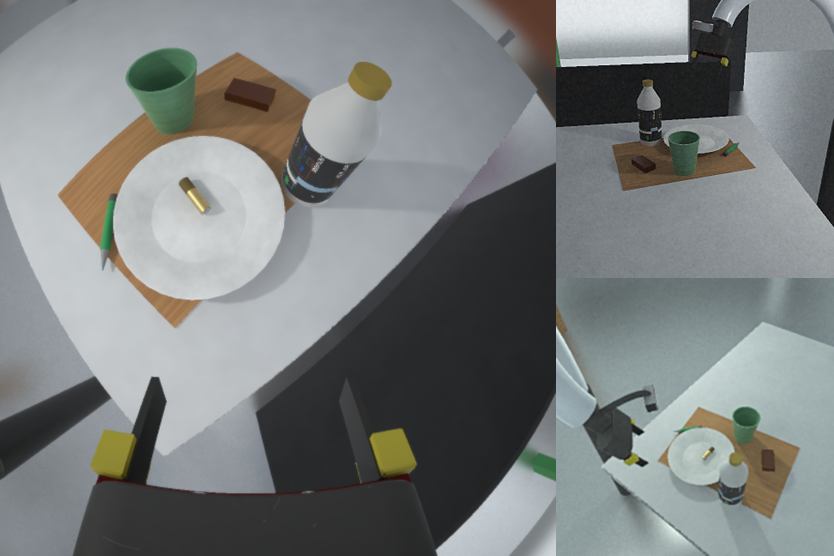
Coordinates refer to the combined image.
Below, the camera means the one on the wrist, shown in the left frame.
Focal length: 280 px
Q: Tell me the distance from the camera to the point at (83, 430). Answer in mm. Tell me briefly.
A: 914 millimeters, roughly.
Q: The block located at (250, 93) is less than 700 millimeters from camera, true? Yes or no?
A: yes
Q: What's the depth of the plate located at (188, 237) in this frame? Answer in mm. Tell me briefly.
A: Around 311 millimeters.
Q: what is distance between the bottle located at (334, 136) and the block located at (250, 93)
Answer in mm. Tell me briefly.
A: 211 millimeters
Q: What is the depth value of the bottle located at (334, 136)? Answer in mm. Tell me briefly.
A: 201 millimeters.
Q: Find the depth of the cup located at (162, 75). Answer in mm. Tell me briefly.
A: The depth is 271 millimeters.
